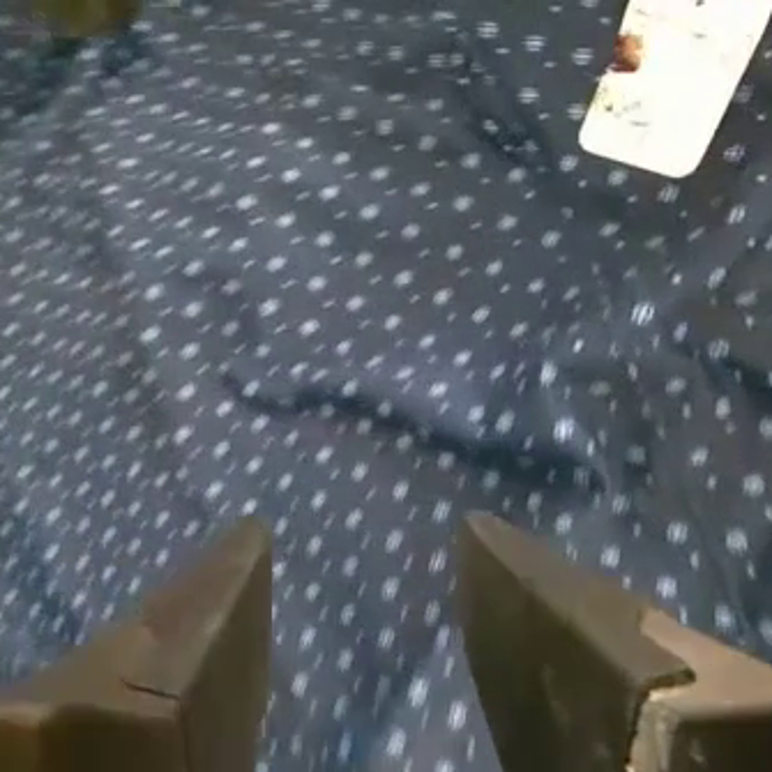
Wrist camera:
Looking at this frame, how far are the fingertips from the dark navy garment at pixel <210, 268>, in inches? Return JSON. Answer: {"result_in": 7.9}
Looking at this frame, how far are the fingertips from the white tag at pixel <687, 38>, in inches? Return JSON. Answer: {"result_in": 7.3}
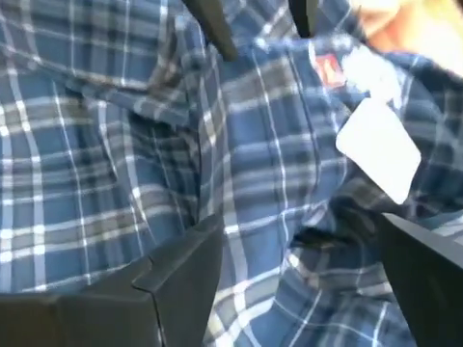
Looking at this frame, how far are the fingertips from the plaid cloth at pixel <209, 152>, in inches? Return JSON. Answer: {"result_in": 2.7}
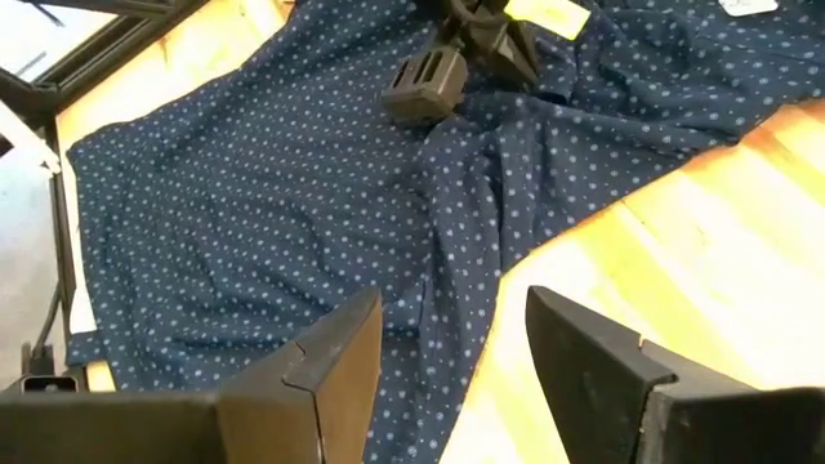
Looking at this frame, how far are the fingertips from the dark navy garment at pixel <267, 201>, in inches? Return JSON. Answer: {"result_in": 13.4}
